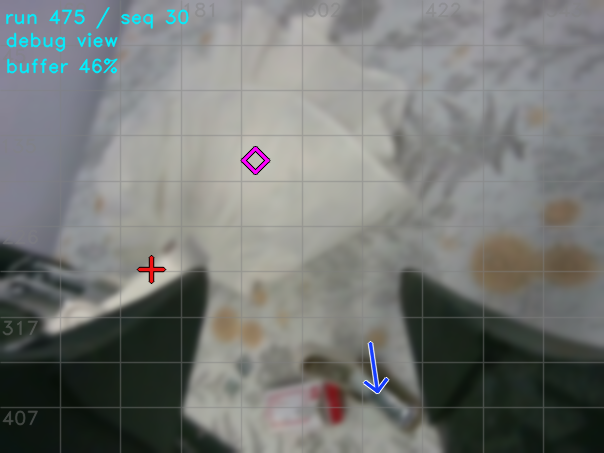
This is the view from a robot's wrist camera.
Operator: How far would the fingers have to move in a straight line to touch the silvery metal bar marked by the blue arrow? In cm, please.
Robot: 19.0 cm.
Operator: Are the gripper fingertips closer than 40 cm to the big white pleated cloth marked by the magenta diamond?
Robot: Yes.
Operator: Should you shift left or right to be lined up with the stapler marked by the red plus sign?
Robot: Left.
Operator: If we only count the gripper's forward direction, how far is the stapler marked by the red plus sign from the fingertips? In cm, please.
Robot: 0.8 cm.
